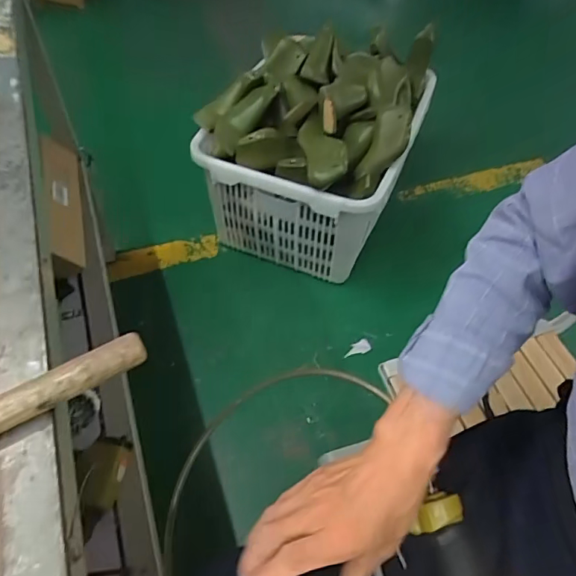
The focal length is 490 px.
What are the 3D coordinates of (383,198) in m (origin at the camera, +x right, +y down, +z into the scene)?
(0.208, -0.196, 1.065)

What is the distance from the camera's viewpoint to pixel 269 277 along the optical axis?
1.38 m

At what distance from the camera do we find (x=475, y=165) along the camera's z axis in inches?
62.90

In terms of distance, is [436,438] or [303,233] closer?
[436,438]

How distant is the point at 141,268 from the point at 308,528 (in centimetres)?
113.2

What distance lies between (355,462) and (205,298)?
1012 millimetres

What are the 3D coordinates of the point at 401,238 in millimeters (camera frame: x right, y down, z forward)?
(358, -156, 1533)

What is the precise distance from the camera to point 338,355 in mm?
1182

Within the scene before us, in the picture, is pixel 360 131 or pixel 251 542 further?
pixel 360 131

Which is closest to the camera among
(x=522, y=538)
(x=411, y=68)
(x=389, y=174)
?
(x=522, y=538)

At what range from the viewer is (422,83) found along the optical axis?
1205mm

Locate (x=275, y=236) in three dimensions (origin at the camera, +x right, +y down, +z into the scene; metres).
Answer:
(-0.031, -0.130, 1.240)

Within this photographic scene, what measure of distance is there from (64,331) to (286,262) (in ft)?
2.16

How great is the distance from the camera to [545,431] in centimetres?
44.1

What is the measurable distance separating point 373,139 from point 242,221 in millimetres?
393

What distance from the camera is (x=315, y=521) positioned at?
1.176ft

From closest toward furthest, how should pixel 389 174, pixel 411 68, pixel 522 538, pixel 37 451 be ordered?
pixel 37 451 < pixel 522 538 < pixel 389 174 < pixel 411 68

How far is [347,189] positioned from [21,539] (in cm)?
91.2

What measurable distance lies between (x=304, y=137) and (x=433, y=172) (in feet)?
1.87

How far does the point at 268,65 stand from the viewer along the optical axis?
116.6 centimetres

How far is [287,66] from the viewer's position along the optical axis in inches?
47.50

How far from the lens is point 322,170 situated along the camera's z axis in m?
1.06

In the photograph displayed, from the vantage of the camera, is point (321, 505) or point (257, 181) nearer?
point (321, 505)
